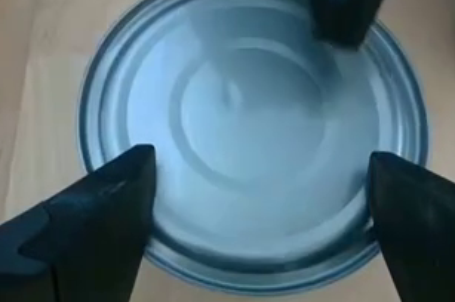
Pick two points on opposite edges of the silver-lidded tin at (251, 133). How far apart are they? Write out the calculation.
Physical size ≈ 7.1 cm
Endpoints: (101, 43), (366, 202)
Apparent size = √((366 − 101)² + (202 − 43)²) = 309 px
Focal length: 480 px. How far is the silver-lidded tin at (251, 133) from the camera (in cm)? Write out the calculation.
Depth = focal length × physical size ÷ apparent size = 480 × 7.1 ÷ 309 = 11.0 cm
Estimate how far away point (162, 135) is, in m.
0.11
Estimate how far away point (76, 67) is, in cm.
12.7
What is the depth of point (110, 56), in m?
0.12
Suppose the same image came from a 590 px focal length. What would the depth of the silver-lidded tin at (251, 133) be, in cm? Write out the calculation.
Depth = focal length × physical size ÷ apparent size = 590 × 7.1 ÷ 309 = 13.6 cm
